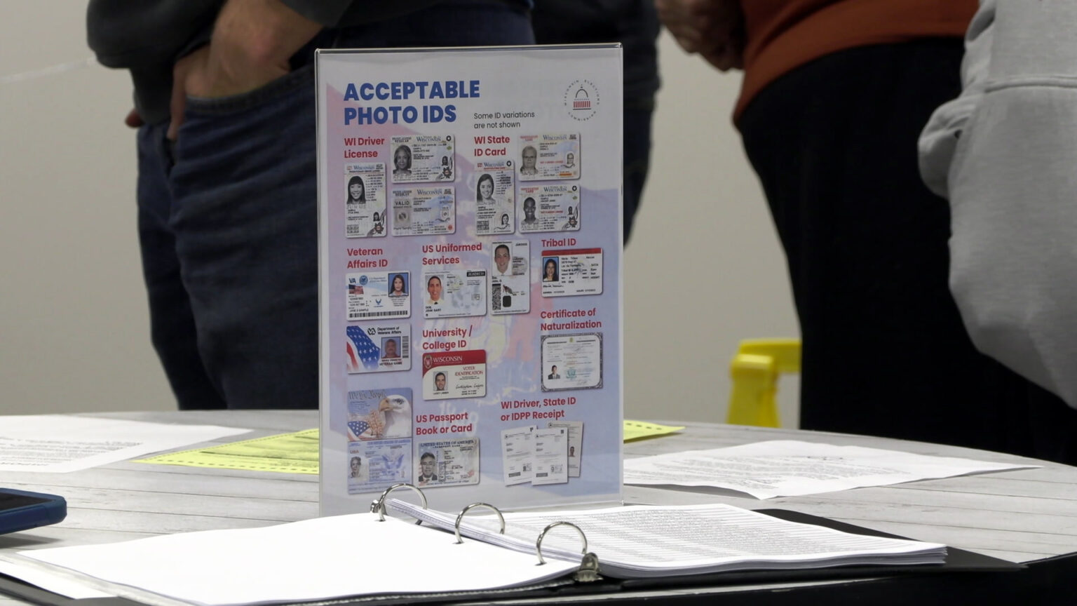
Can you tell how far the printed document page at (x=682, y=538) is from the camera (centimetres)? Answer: 103.6 cm
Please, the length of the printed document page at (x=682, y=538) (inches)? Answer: 11.8 in
